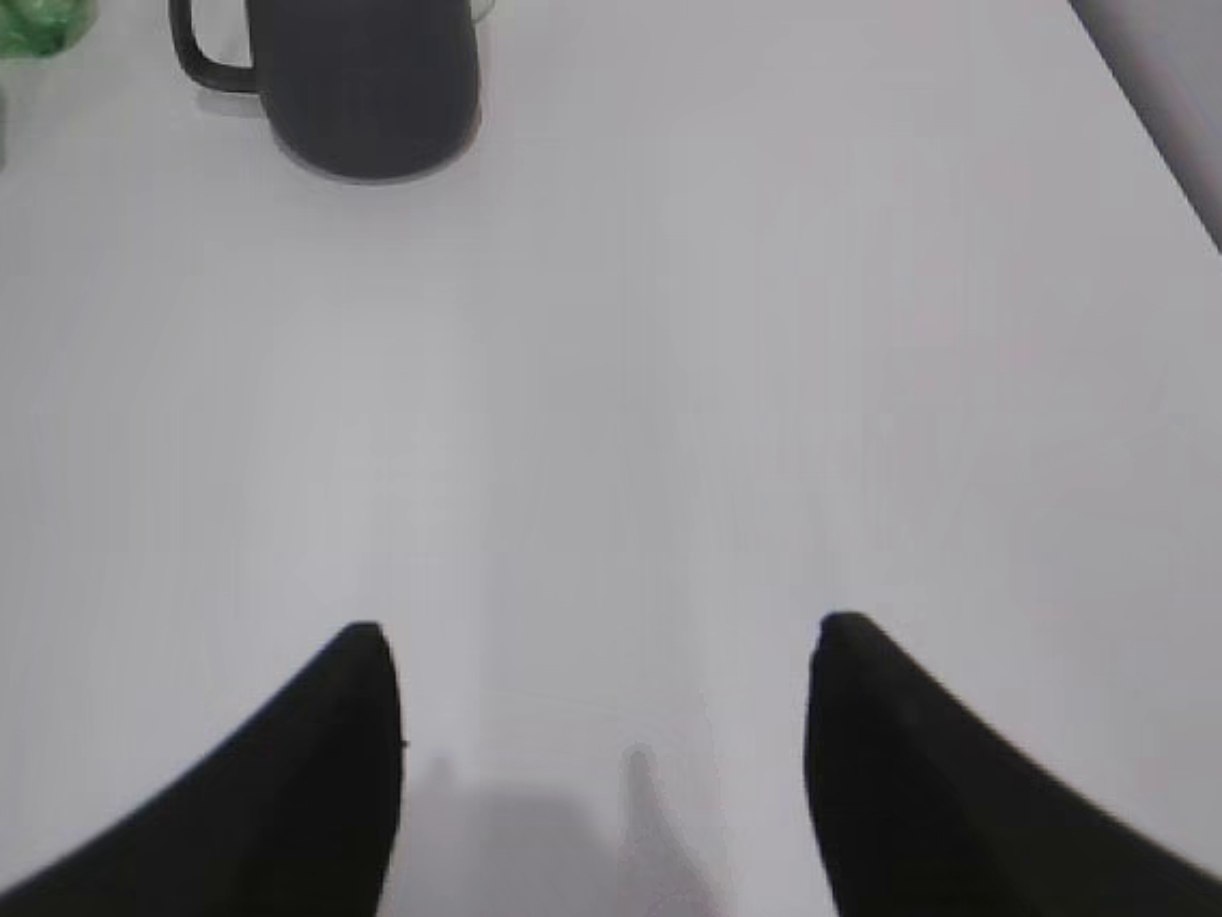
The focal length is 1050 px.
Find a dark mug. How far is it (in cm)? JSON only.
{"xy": [366, 85], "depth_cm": 38.5}
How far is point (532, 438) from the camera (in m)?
0.355
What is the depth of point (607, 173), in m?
0.431
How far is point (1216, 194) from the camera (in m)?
0.458
